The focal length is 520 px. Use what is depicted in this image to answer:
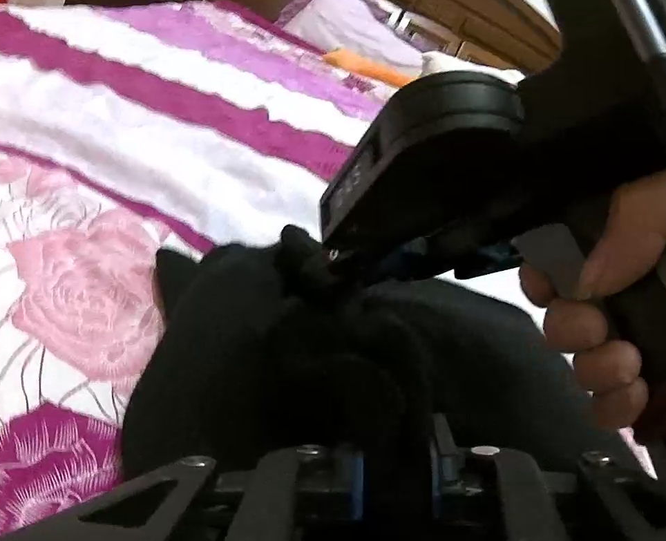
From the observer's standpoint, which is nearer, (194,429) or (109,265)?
(194,429)

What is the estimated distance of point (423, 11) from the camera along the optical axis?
187.6 centimetres

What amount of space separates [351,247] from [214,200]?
180mm

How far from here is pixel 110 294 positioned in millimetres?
216

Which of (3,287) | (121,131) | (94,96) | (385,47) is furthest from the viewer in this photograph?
(385,47)

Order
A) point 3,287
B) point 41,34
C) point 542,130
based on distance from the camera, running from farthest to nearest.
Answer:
point 41,34 → point 3,287 → point 542,130

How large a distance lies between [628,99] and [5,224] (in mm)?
257

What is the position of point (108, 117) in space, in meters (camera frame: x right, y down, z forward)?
(-0.187, -0.127, 0.384)

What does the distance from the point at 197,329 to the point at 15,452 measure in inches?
3.42

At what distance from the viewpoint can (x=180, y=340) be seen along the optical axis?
0.629ft

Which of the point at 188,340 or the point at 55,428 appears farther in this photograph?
the point at 188,340

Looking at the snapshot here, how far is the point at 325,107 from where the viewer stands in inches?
31.98

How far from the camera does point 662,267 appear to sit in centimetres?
11.9

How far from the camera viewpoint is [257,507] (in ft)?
0.255

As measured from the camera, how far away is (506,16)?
1.867 meters

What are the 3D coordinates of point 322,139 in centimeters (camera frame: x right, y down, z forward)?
(-1.4, -16.0, 62.2)

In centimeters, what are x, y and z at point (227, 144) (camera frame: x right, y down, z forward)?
(-8.8, -10.3, 41.2)

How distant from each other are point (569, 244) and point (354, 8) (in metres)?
1.882

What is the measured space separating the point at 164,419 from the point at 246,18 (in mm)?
1684

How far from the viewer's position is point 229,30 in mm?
1313

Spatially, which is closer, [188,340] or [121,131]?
[188,340]

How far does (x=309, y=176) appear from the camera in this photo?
0.440 m

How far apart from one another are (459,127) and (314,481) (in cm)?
8.6
